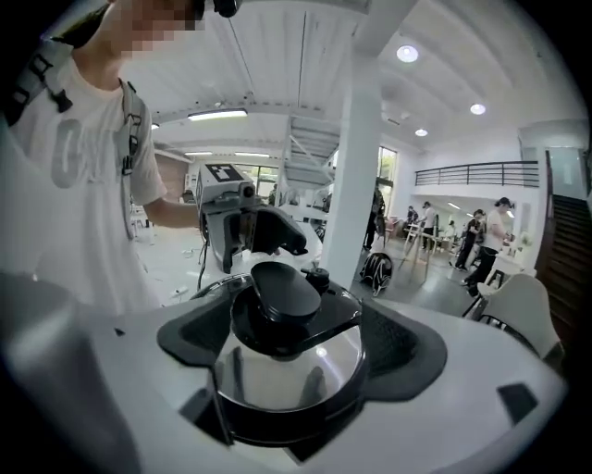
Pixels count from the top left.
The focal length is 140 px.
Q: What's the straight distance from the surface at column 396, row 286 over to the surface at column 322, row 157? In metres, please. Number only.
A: 2.17
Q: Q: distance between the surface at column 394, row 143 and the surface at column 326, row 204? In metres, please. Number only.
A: 4.18
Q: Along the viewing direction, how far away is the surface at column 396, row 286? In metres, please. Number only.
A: 1.60
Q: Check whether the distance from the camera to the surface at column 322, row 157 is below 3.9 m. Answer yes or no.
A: Yes
